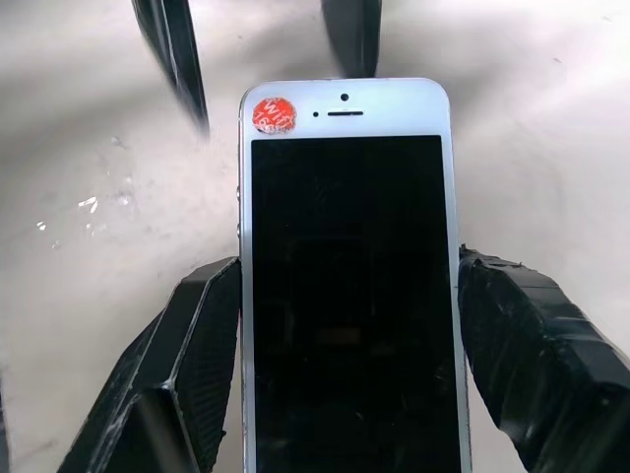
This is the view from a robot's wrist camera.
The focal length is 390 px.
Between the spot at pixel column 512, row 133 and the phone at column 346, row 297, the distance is 156 mm.
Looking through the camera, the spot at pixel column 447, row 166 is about 102 mm away.
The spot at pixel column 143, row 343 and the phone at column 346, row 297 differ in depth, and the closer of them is the spot at pixel column 143, row 343.
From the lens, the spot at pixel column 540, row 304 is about 66 mm away.
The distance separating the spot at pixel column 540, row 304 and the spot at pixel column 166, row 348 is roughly 63 mm.
